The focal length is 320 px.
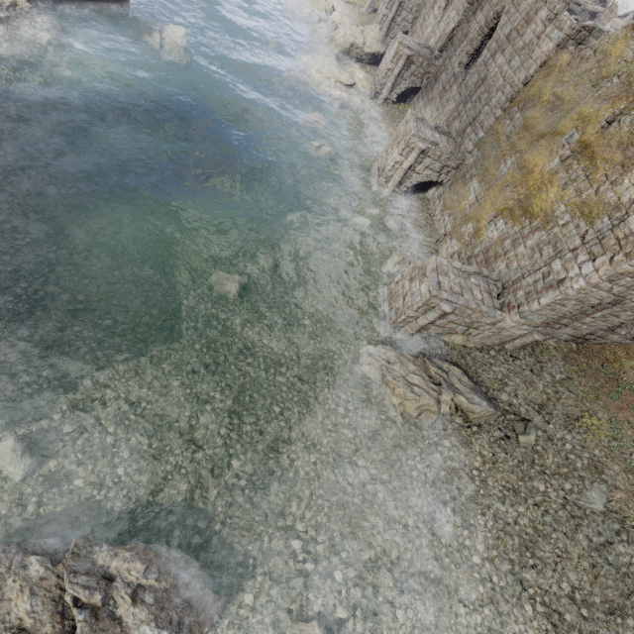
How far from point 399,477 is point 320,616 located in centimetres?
415

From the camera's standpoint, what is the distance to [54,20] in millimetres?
14617

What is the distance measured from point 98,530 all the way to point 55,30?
2081 centimetres

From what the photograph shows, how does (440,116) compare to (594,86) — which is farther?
(440,116)

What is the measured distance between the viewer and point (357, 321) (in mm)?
13180

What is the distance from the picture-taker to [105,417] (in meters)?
8.70

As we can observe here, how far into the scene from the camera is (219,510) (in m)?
8.52

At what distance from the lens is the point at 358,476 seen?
9.93 meters

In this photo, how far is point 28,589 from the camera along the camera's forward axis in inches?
230

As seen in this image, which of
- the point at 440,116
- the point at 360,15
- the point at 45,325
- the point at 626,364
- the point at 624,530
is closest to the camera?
the point at 45,325

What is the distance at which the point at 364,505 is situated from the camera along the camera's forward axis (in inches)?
377

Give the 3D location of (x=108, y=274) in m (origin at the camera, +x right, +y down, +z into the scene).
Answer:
(-7.21, -1.46, 10.96)

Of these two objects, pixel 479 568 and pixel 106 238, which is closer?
pixel 479 568

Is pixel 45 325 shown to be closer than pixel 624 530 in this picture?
Yes

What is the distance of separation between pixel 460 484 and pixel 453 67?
22685 millimetres

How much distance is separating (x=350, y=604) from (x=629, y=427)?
11855mm

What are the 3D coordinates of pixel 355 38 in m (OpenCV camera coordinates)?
(2.91, -21.28, 24.19)

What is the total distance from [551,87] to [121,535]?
20.3m

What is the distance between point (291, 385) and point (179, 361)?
148 inches

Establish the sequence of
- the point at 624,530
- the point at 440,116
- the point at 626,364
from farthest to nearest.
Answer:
1. the point at 440,116
2. the point at 626,364
3. the point at 624,530

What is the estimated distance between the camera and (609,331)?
12.5 meters

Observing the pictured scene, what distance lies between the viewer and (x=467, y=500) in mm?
10266

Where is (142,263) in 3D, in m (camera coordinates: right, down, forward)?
(-6.45, -1.99, 11.70)
